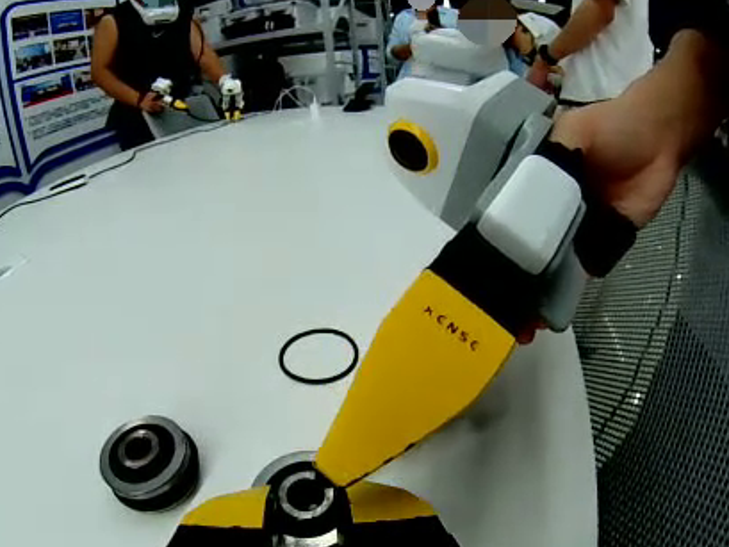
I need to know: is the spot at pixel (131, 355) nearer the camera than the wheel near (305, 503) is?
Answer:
Nope.
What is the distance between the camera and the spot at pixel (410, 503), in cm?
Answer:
9.0 cm.
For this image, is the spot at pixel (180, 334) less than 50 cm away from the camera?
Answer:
Yep.
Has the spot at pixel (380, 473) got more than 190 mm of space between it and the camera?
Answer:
Nope.
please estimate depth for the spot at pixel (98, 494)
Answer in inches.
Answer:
4.5 in.
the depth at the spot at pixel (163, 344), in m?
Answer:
0.208 m.
